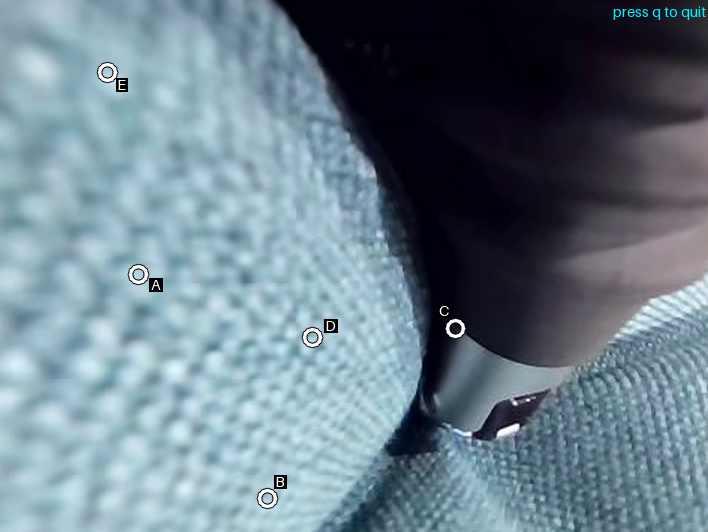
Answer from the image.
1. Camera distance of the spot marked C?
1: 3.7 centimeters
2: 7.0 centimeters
2
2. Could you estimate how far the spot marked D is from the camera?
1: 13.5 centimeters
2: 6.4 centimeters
2
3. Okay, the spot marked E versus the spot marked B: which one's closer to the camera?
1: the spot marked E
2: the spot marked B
1
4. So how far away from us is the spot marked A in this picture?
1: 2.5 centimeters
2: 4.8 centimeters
2
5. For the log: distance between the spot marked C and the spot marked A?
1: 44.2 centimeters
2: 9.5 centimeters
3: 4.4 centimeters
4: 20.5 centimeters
3
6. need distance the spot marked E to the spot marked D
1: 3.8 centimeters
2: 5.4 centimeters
1
